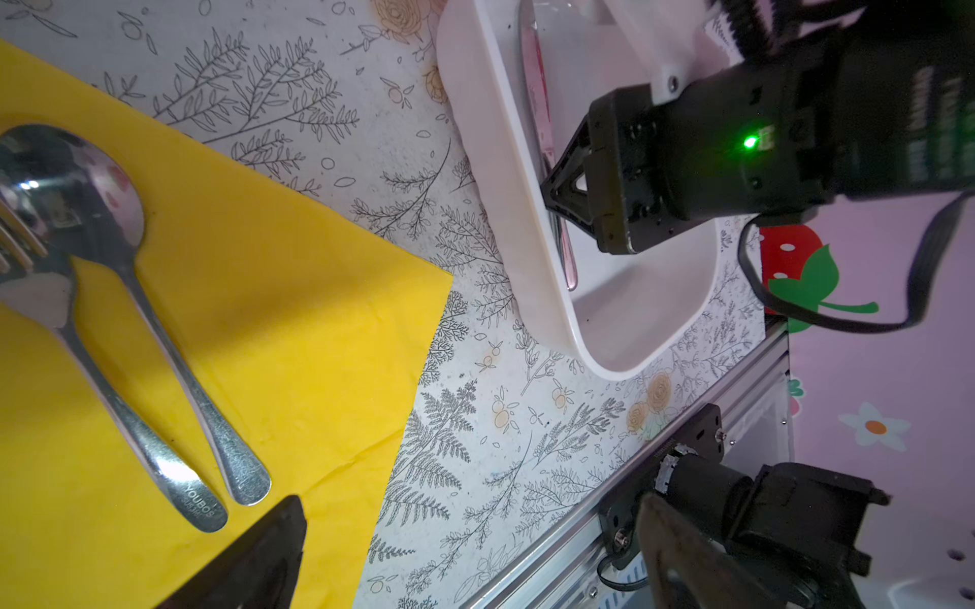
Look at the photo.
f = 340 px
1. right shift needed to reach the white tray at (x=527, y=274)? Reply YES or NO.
YES
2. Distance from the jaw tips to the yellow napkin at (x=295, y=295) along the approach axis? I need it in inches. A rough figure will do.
around 4 inches
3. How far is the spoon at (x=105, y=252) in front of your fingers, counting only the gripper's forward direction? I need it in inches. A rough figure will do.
around 3 inches
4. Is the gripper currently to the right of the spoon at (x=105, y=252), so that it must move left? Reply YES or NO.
YES
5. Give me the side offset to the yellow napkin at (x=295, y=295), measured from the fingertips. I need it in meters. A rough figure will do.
0.09 meters left
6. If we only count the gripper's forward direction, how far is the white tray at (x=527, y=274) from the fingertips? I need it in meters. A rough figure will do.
around 0.13 meters
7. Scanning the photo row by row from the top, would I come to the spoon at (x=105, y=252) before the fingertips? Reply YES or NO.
YES
